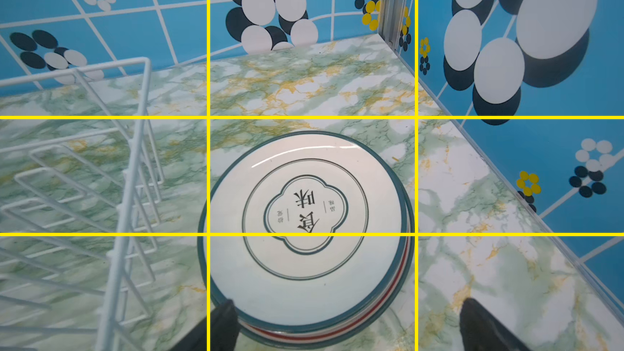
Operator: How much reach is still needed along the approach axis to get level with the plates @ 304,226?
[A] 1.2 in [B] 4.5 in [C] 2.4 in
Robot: B
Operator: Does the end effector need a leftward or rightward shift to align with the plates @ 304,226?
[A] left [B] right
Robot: A
